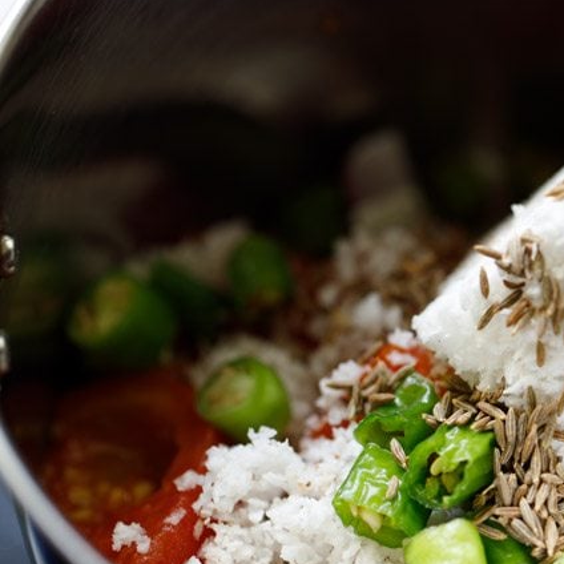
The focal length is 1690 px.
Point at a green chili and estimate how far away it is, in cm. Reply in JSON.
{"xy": [121, 323], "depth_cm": 21.9}
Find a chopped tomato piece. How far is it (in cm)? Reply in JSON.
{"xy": [131, 468], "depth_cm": 21.6}
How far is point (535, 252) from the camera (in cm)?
18.5
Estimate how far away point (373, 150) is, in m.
0.25
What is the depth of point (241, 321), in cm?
23.6
